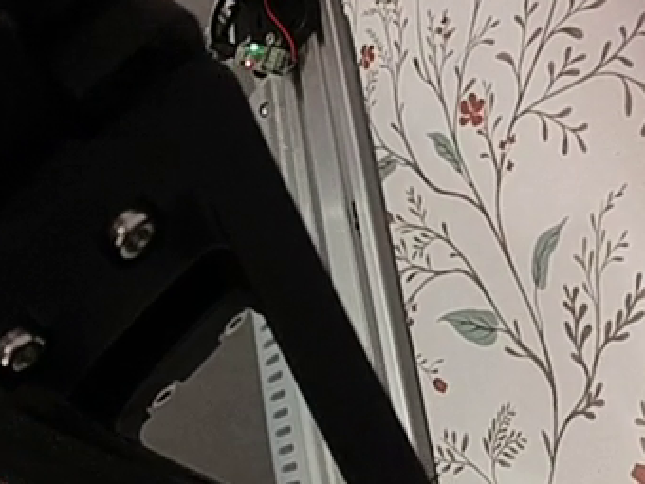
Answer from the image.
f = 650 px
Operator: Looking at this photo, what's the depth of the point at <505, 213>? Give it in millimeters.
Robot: The camera is 254 millimeters from the point at <505, 213>.
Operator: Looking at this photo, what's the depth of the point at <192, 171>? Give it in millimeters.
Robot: The camera is 79 millimeters from the point at <192, 171>.
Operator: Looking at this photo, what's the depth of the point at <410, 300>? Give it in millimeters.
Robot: The camera is 297 millimeters from the point at <410, 300>.
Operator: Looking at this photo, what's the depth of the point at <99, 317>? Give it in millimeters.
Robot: The camera is 77 millimeters from the point at <99, 317>.
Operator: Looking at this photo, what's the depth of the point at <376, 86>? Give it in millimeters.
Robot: The camera is 336 millimeters from the point at <376, 86>.
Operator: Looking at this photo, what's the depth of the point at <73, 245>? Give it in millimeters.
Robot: The camera is 76 millimeters from the point at <73, 245>.
